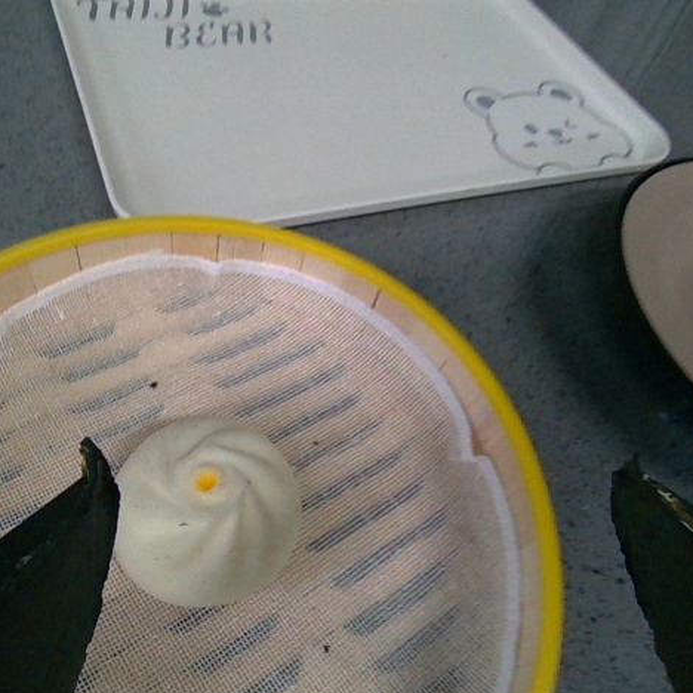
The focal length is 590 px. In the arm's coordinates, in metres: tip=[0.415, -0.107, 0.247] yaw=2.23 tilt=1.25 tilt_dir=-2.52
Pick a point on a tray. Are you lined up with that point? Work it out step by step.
Tray: at (279, 132)
Where the gripper would land if lowered vertically: (296, 656)
Error right in the picture ≈ -0.016 m
Error up in the picture ≈ 0.297 m
Picture right, in the arm's axes = (cos(yaw), sin(yaw)) = (cos(2.23), sin(2.23)) = (-0.612, 0.790)
Picture up, in the arm's axes = (-sin(yaw), cos(yaw)) = (-0.790, -0.612)
Move = error right × picture right + error up × picture up = -0.016 × (-0.612, 0.790) + 0.297 × (-0.790, -0.612) = (-0.225, -0.194) m
Goal = tip + move = (0.415, -0.107) + (-0.225, -0.194) = (0.190, -0.301) m
Distance to move = √((-0.225)² + (-0.194)²) = 0.297 m
Lined up (within 0.02 m)? 0.297 ≥ 0.02, so no
